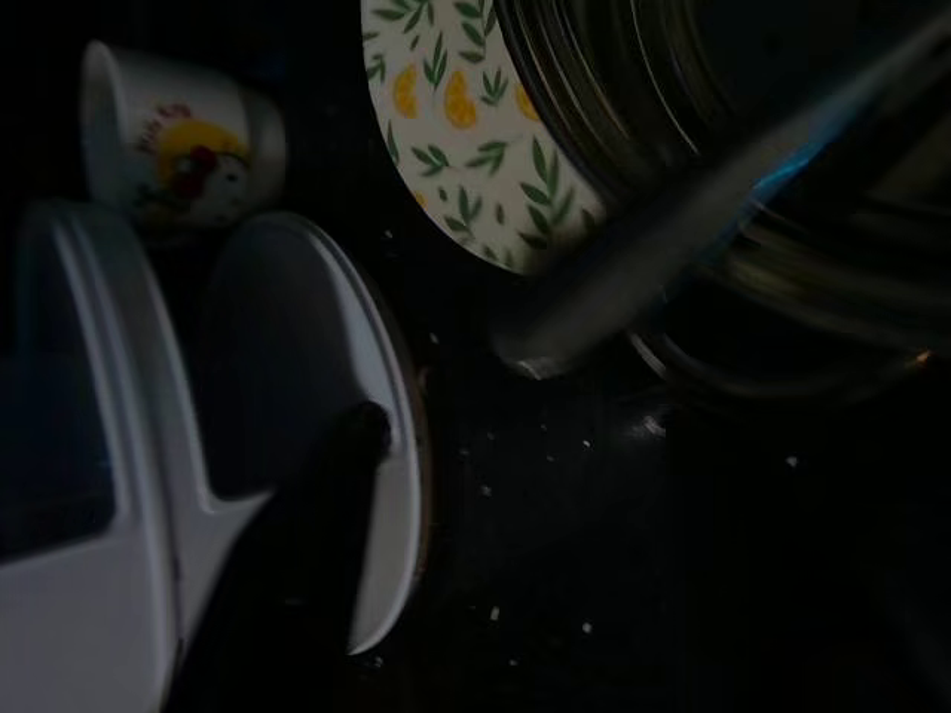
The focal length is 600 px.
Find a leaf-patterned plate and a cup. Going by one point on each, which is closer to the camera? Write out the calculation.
Leaf-patterned plate: at (483, 167), depth ~ 19.8 cm
Cup: at (183, 144), depth ~ 27.5 cm
Depths: 19.8 < 27.5
Closer: leaf-patterned plate
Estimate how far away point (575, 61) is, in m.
0.144
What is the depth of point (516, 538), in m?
0.222
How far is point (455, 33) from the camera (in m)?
0.203
